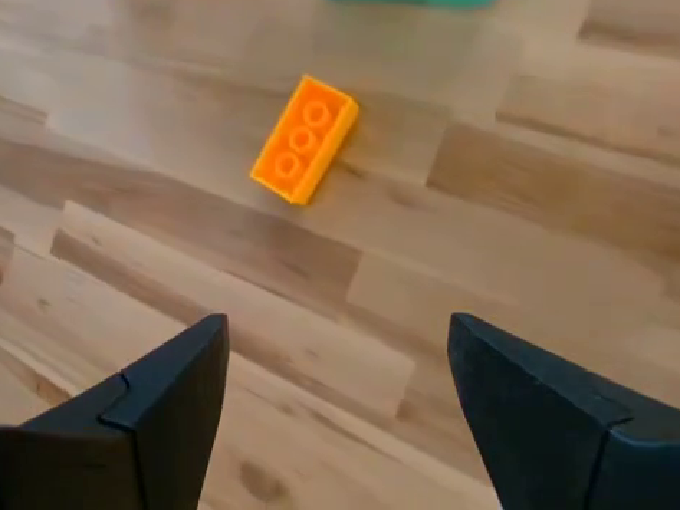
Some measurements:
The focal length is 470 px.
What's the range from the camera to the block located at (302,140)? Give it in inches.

About 10.3 in.

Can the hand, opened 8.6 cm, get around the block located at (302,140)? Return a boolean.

True

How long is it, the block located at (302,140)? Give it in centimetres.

About 6.6 cm.

